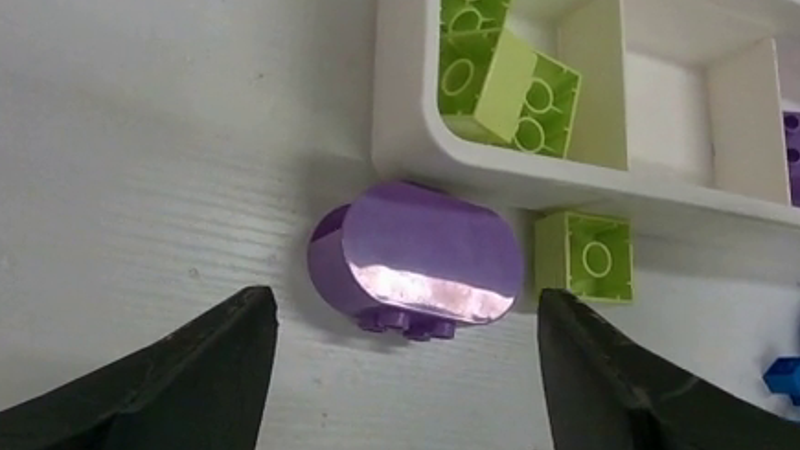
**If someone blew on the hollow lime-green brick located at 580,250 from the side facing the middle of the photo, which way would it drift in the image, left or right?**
Right.

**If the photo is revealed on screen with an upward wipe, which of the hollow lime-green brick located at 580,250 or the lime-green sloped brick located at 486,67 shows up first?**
The hollow lime-green brick.

